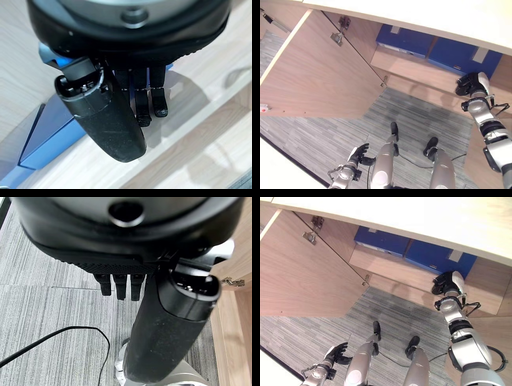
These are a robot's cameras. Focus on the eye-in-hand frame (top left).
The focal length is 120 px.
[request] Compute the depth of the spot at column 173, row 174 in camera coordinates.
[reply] 11.4 cm
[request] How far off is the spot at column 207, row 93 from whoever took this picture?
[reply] 12.3 cm
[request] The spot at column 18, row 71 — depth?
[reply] 32.7 cm
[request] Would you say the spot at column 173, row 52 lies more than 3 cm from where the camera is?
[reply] yes
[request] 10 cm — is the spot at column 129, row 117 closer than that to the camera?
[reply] yes
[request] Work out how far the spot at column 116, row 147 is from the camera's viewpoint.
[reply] 7.1 cm
